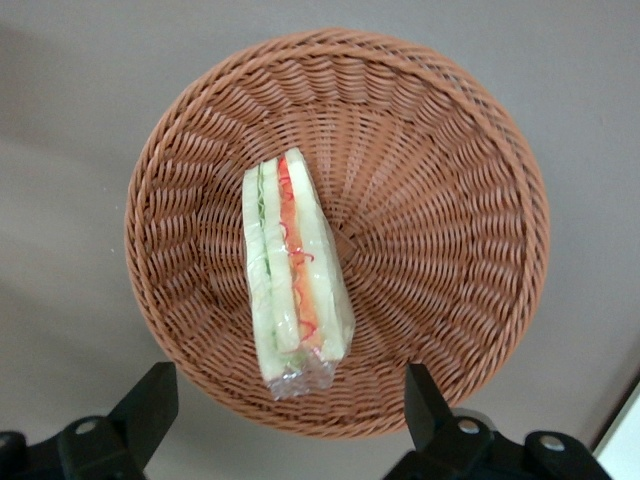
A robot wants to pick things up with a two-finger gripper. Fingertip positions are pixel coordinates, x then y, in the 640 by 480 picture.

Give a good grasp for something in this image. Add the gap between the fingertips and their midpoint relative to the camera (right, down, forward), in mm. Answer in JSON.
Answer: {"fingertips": [[241, 320], [355, 282]], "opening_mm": 73, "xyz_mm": [-15, 34, 230]}

